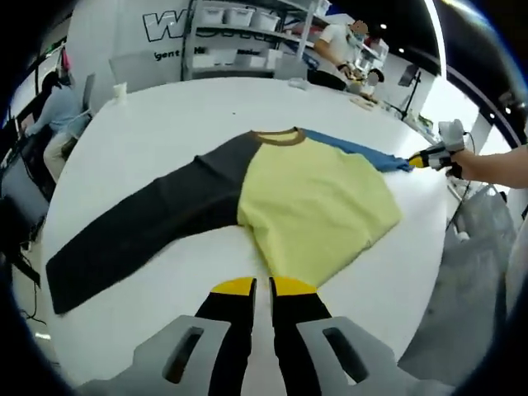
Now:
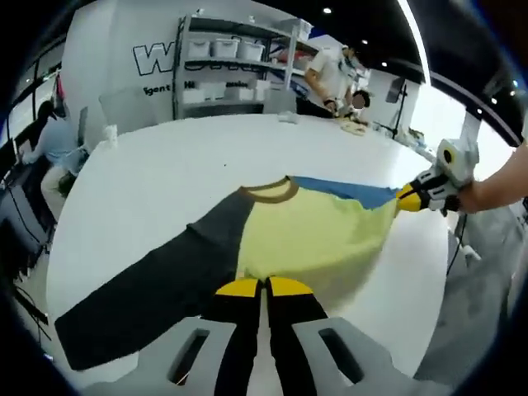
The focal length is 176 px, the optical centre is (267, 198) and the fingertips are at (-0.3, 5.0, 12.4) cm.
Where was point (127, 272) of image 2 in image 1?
[130, 199]
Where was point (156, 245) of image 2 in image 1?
[162, 174]
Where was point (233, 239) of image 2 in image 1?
[239, 170]
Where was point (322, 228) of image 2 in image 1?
[327, 171]
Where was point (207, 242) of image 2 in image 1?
[213, 170]
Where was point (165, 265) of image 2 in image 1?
[170, 189]
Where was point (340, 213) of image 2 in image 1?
[345, 163]
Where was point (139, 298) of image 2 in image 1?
[139, 222]
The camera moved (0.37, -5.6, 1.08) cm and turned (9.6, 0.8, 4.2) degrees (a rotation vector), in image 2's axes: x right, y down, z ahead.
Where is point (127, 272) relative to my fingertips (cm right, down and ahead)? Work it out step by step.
Same point in image 1: (130, 199)
Lens distortion: too large to triangulate
Depth ≈ 16.8 cm
Right of the camera ≈ -19.4 cm
Down from the camera ≈ 10.3 cm
Offset = (right, down, depth) − fingertips = (-19.4, 10.3, 16.8) − (-0.3, 5.0, 12.4) = (-19.1, 5.3, 4.4) cm
Would closing now pinch that exact spot? no
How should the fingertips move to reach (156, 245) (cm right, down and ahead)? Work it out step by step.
Same point in image 1: (162, 174)
Lens distortion: too large to triangulate
Depth ≈ 21.9 cm
Right of the camera ≈ -16.7 cm
Down from the camera ≈ 7.1 cm
Offset = (right, down, depth) − fingertips = (-16.7, 7.1, 21.9) − (-0.3, 5.0, 12.4) = (-16.4, 2.1, 9.5) cm
Would closing now pinch that exact spot? no
